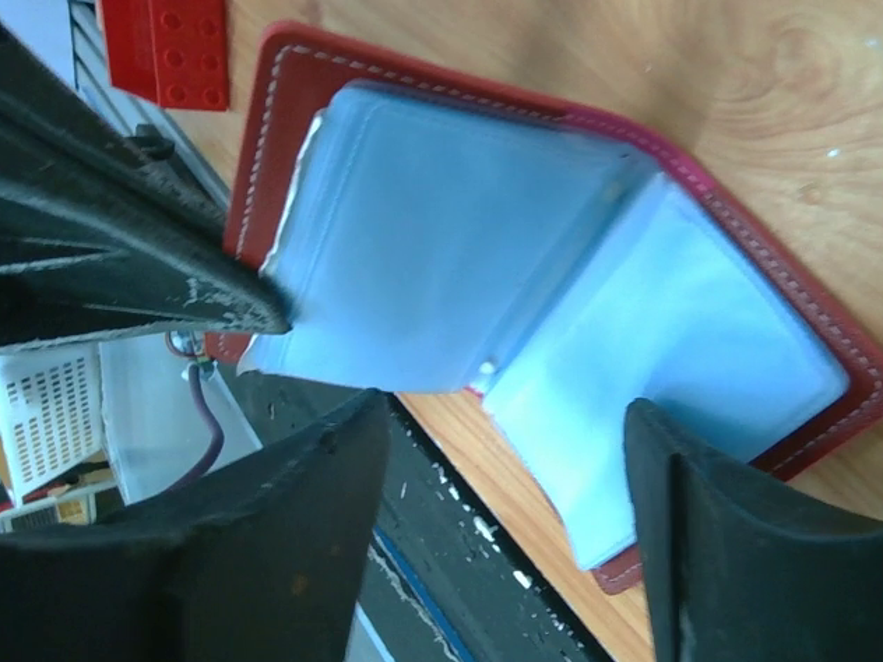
<question>Which horizontal way, in image terms, does the card holder at (851, 356) need to be moved to align with the gripper?</question>
<answer>left</answer>
<question>Is the card holder at (851, 356) positioned on the right or on the left of the red studded block at (166, 49), as seen in the image?</question>
<answer>right</answer>
<question>The card holder at (851, 356) doesn't move, so does the red studded block at (166, 49) have to travel farther from the camera or closer to the camera to get to it?</question>
<answer>closer</answer>
<question>When the red studded block at (166, 49) is moved to the card holder at (851, 356), is the motion up or down in the image?</question>
<answer>down</answer>
